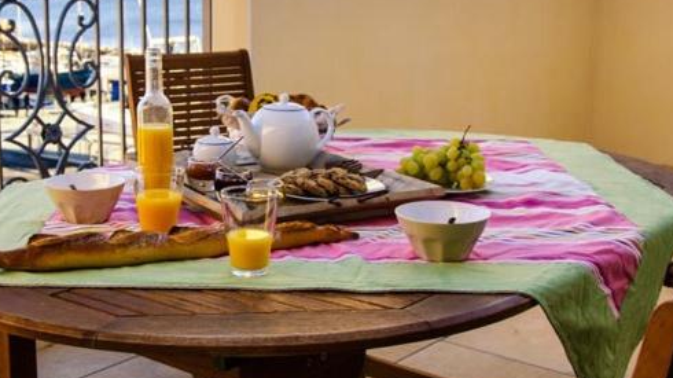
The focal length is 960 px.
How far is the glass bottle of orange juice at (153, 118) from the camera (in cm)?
192.0
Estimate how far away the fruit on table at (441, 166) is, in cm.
200.0
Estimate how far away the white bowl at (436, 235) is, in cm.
155.6
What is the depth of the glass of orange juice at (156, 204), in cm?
173.1
